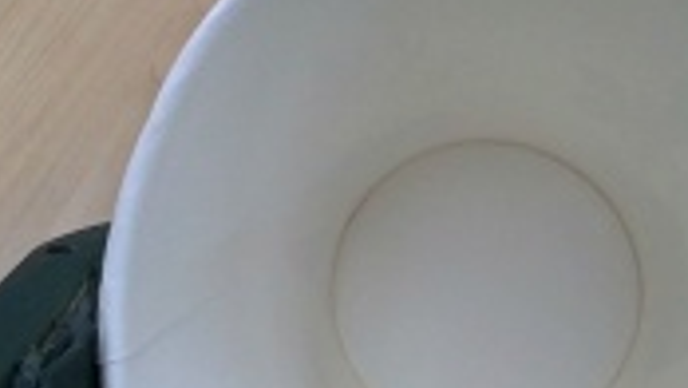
Q: Distance from the spot at (622, 184) to the spot at (57, 263)? (Unit: inches) Roughly is fine.
A: About 3 inches, straight-line.
Q: Distance from the spot at (195, 81) to the spot at (57, 271)? (Unit: inches) Roughly is fine.
A: About 1 inch, straight-line.
Q: Distance from the spot at (464, 247) to the spot at (172, 21)? (Unit: inches) Roughly is fine.
A: About 11 inches, straight-line.
Q: What's the depth of the spot at (464, 247) in this frame? (Unit: inches) Roughly is fine.
A: That's 5 inches.
Q: Tell me which of the spot at (57, 263) and the spot at (357, 199) sits nearer to the lens.
A: The spot at (57, 263), I think.
